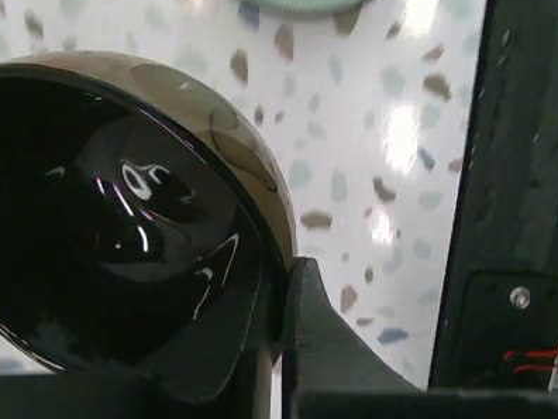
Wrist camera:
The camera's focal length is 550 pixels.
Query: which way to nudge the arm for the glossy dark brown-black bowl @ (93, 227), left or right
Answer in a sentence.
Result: Relative to the end effector, the glossy dark brown-black bowl @ (93, 227) falls on the left.
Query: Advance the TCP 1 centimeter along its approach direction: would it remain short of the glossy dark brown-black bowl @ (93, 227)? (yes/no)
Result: yes
